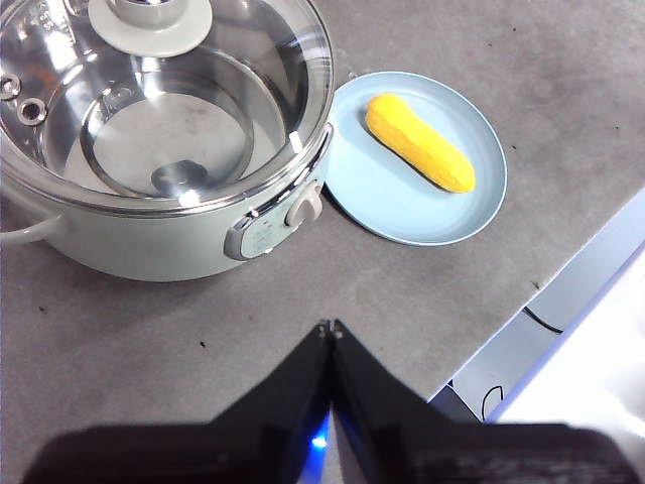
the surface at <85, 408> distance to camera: 34 cm
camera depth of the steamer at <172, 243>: 29 cm
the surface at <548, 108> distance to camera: 54 cm
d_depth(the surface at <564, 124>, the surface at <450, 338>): 13 cm
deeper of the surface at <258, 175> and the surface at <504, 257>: the surface at <504, 257>
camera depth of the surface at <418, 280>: 43 cm
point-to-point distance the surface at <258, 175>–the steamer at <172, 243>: 7 cm
